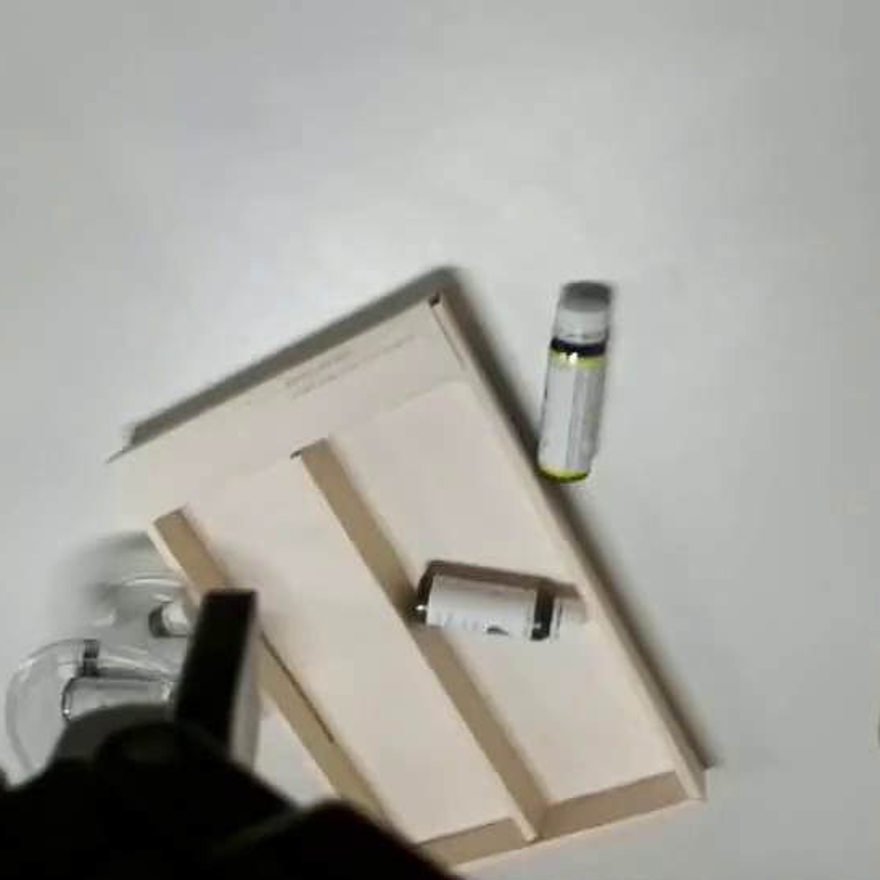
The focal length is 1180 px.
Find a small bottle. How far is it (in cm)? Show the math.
Pixel: (571, 399)
Edge pixels: (562, 480), (587, 282)
Span in the image = √((587 - 562)² + (480 - 282)²) = 200 px
True span ≈ 8.9 cm
Depth = focal length × true span / span in the image = 1180 × 8.9 / 200 = 52.5 cm
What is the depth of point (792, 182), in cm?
46.7
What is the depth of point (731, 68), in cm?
45.3
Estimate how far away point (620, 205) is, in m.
0.485
